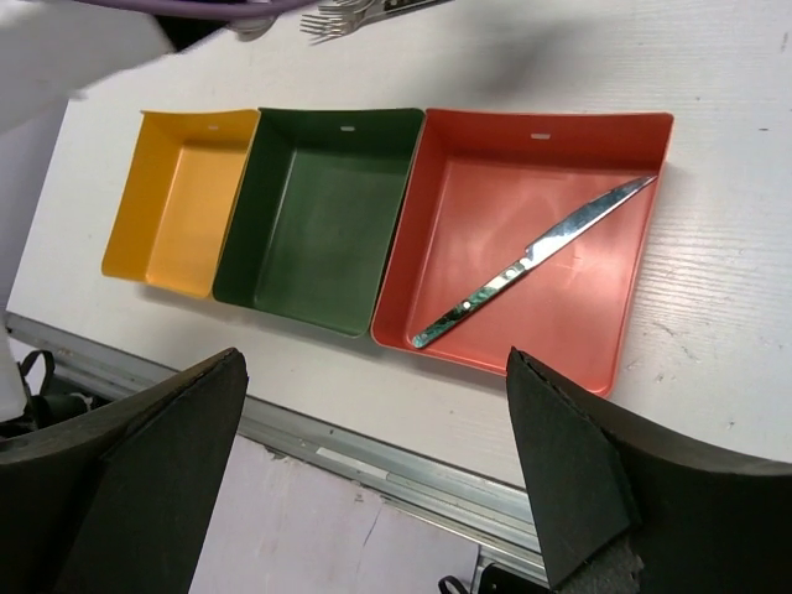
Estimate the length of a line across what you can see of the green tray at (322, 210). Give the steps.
Real size ≈ 20.7 cm
Edges: (288, 317), (342, 112)
Apparent size = √((342 − 288)² + (317 − 112)²) = 212 px
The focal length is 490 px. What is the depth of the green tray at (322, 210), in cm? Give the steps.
Depth = focal length × real size ÷ apparent size = 490 × 20.7 ÷ 212 = 47.8 cm
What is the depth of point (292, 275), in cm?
50.7
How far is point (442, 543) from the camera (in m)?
0.390
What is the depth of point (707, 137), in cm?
36.3
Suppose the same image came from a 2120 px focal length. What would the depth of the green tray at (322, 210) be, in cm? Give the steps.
Depth = focal length × real size ÷ apparent size = 2120 × 20.7 ÷ 212 = 207.0 cm
